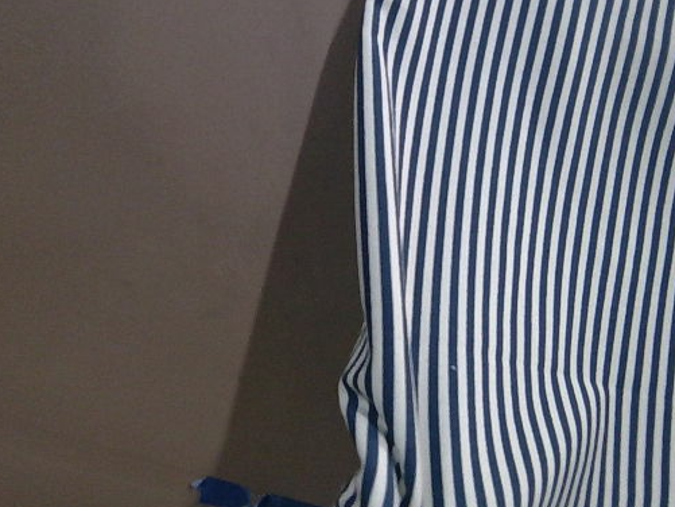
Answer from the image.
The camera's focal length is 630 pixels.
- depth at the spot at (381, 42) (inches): 9.2
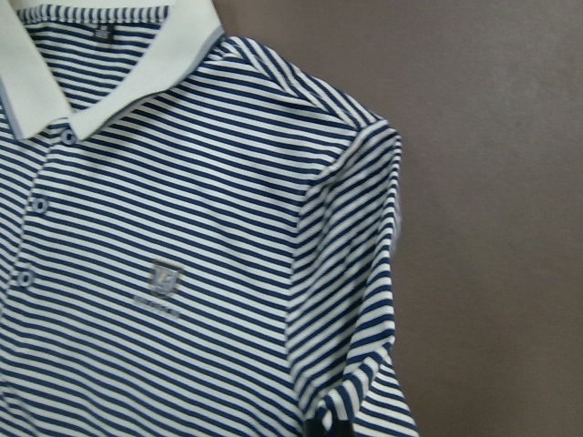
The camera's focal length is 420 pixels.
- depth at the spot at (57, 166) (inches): 11.0
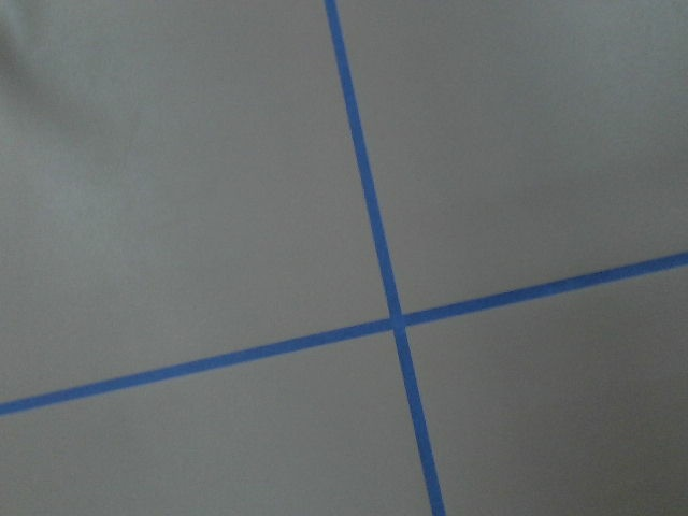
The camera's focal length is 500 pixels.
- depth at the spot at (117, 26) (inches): 18.0
